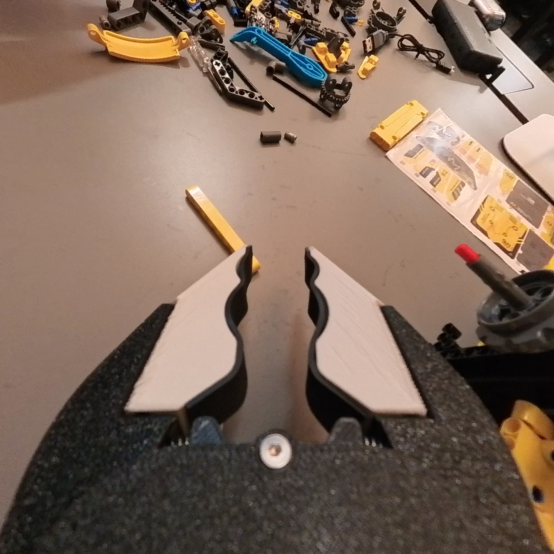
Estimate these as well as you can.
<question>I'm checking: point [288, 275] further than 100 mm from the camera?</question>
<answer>Yes</answer>
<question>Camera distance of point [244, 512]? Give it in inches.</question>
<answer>Looks like 1.8 in.</answer>
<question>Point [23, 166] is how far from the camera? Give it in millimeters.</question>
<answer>166 mm.</answer>
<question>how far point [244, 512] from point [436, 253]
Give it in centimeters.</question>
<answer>They're about 23.4 cm apart.</answer>
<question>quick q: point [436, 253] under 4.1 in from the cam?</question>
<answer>No</answer>
